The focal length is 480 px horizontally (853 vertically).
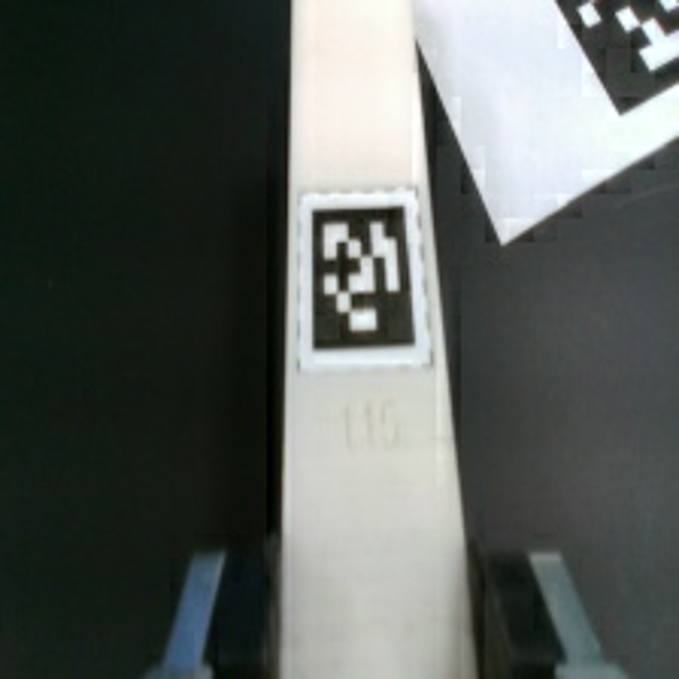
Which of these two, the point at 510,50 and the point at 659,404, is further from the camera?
the point at 510,50

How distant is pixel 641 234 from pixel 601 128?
0.025 metres

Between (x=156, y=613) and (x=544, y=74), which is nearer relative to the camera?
(x=156, y=613)

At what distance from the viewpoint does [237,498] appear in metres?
0.112

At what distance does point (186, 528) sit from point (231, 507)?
10mm

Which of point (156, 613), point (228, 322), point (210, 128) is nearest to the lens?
point (156, 613)

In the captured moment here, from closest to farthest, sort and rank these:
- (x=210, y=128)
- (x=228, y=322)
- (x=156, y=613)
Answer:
(x=156, y=613)
(x=228, y=322)
(x=210, y=128)

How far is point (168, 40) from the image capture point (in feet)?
0.533

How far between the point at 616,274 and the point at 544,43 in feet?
0.182

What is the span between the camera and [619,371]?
0.406 ft

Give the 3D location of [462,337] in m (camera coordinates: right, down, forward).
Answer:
(0.031, 0.001, 0.126)

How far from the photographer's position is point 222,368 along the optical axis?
123 millimetres

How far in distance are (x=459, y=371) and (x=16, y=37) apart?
15.9 cm

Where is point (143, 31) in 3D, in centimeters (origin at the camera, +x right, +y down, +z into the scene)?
(-6.8, -5.8, 16.4)

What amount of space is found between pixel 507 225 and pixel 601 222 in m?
0.027

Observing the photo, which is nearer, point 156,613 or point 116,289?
point 156,613

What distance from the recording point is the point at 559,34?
0.542 ft

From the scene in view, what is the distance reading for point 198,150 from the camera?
5.78 inches

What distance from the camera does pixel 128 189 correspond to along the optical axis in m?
0.142

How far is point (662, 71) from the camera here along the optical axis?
6.30 inches

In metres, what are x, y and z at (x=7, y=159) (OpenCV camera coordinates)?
(-0.102, -0.030, 0.145)

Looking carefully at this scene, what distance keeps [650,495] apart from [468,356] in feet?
0.149

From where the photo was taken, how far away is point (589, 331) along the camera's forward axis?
0.127 m
